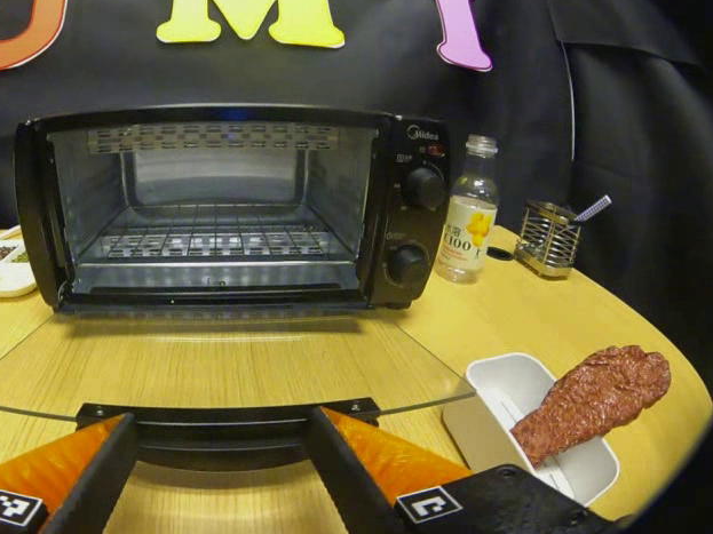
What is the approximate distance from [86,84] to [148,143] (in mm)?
399

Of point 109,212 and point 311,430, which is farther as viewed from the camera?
point 109,212

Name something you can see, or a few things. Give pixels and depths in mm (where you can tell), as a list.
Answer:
- food (591,399)
- oven door (216,363): 247 mm
- bare wire rack (215,242)
- white tray (504,391): 251 mm

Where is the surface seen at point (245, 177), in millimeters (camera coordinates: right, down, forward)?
(-146, -140, 469)

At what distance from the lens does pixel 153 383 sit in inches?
8.29

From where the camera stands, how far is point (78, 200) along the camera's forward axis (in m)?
0.239

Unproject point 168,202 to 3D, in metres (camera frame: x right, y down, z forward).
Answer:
(-0.239, -0.097, 0.422)

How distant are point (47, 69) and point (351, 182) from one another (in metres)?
0.551

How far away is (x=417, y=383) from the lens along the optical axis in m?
0.265

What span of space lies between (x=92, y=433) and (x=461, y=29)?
2.951 feet

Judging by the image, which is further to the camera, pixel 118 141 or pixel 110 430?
pixel 118 141

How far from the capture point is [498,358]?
236 mm

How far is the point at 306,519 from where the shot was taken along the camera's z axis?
0.495 feet

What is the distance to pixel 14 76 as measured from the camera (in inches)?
12.67

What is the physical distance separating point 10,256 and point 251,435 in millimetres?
403

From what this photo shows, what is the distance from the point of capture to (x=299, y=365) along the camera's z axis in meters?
0.264

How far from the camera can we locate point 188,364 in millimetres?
239

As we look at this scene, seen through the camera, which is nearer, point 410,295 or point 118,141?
point 118,141
